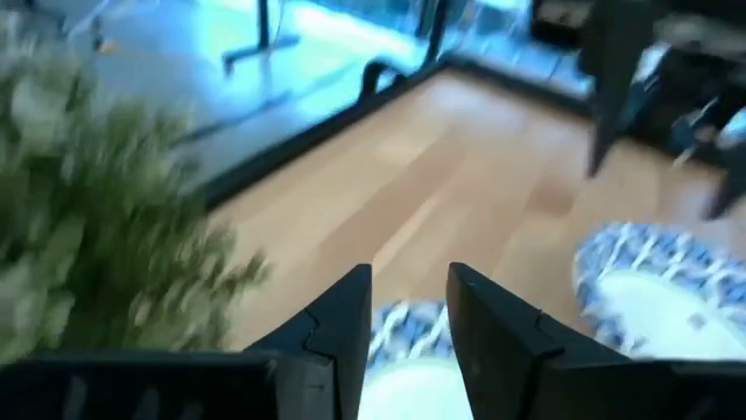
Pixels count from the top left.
The side of the gripper that the plant is on is the left.
Along where the gripper points, the separation between its tips and the plant is 0.3 inches.
